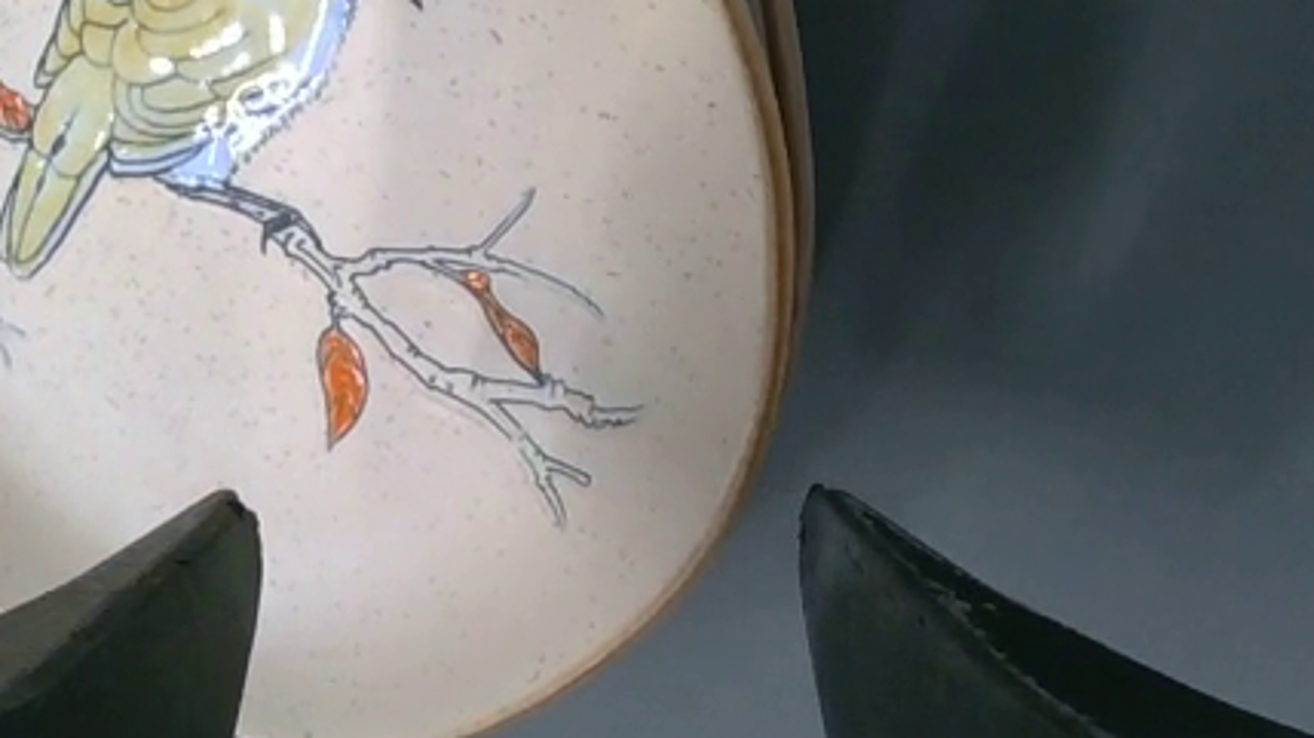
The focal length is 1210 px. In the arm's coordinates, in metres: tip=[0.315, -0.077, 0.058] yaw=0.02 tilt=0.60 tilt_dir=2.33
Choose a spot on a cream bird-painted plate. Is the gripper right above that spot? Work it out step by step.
Cream bird-painted plate: pixel (194, 32)
Spot straight below the gripper: (577, 460)
Gap right in the picture ~ -0.063 m
Gap up in the picture ~ 0.050 m
Picture right, in the arm's axes = (cos(yaw), sin(yaw)) = (cos(0.02), sin(0.02)) = (1.000, 0.020)
Picture up, in the arm's axes = (-sin(yaw), cos(yaw)) = (-0.020, 1.000)
Move = gap right * picture right + gap up * picture up = -0.063 * (1.000, 0.020) + 0.050 * (-0.020, 1.000) = (-0.064, 0.049) m
Goal = tip + move = (0.315, -0.077) + (-0.064, 0.049) = (0.251, -0.028) m
Length of the move = sqrt((-0.064)**2 + 0.049**2) = 0.081 m
Lined up (within 0.02 m)? 0.081 >= 0.02, so no
